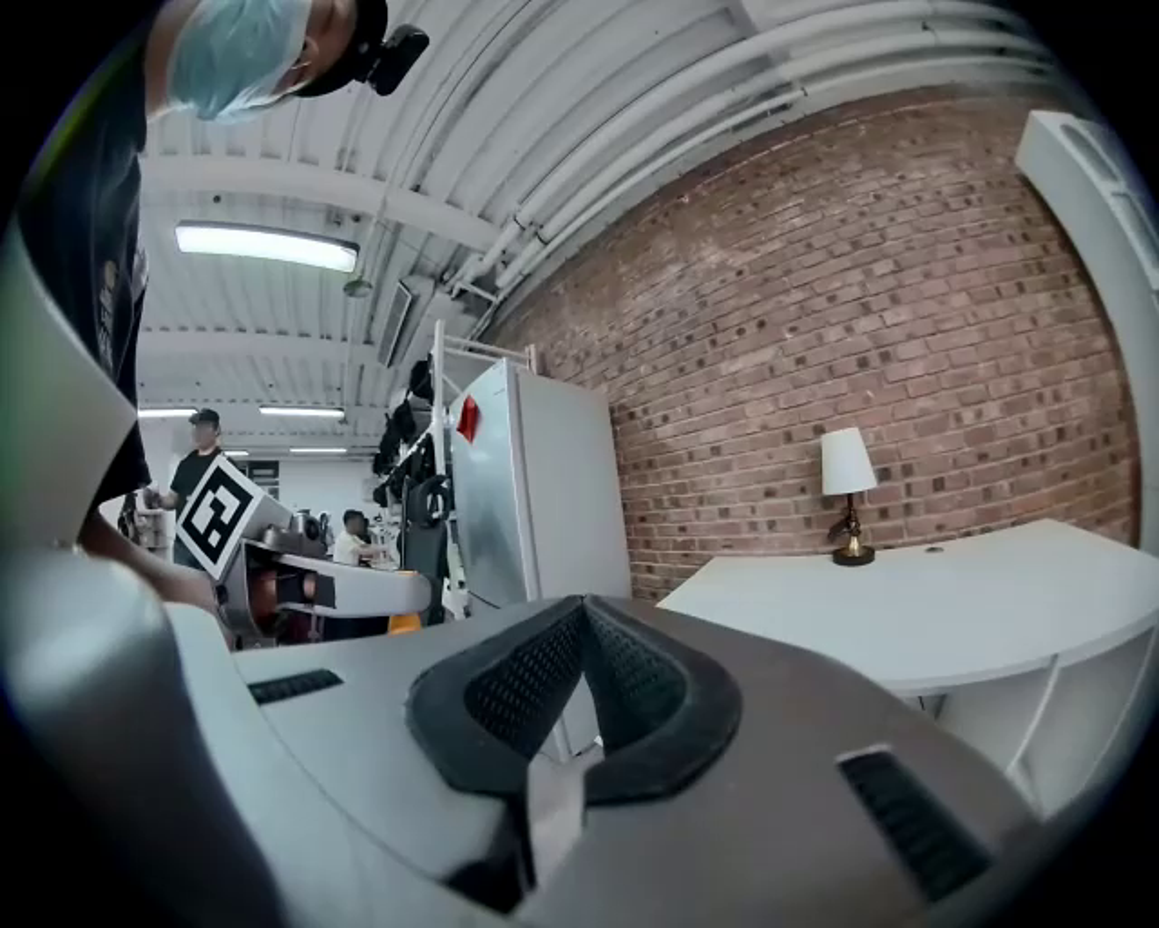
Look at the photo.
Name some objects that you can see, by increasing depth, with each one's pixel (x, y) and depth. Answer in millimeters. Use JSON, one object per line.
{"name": "white refrigerator", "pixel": [540, 515], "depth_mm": 888}
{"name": "white metal rack", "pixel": [455, 361], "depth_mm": 1399}

